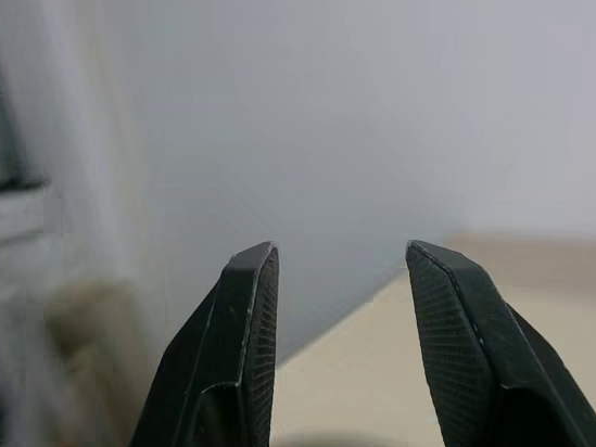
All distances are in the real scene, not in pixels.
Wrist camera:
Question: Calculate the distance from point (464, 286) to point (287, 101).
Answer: Estimated: 78.9 cm.

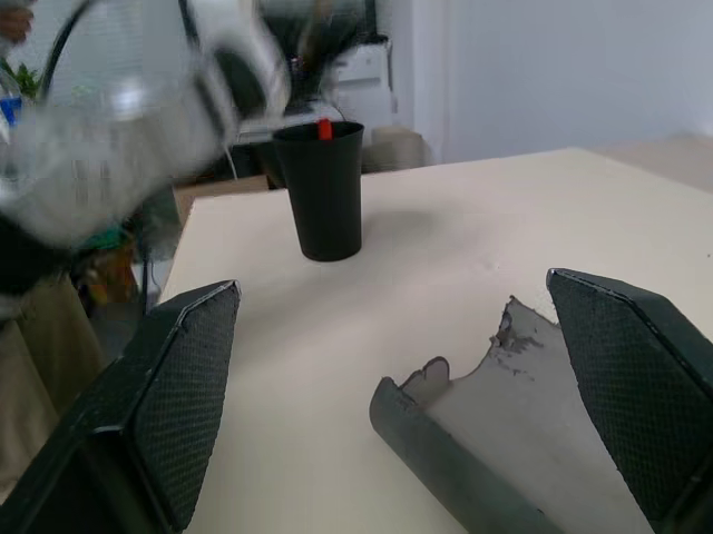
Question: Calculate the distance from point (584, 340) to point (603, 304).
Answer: Estimated: 1.0 cm.

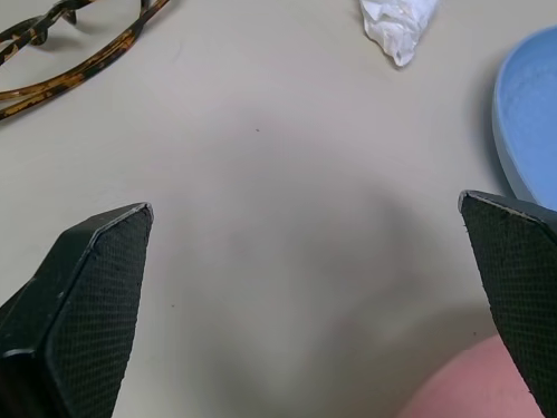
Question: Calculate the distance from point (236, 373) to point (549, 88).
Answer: Estimated: 22.2 cm.

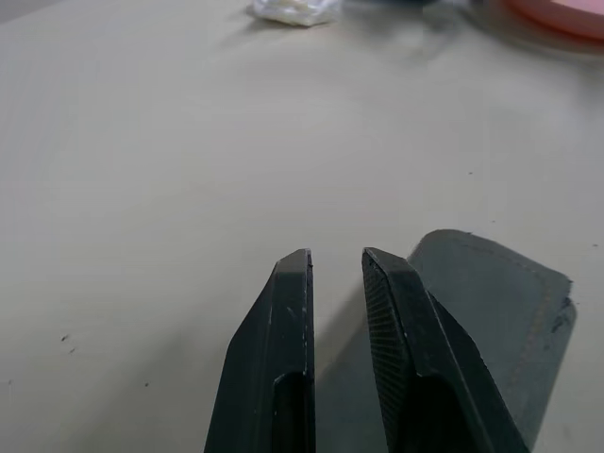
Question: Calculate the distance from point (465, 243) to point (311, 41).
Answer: Estimated: 21.5 cm.

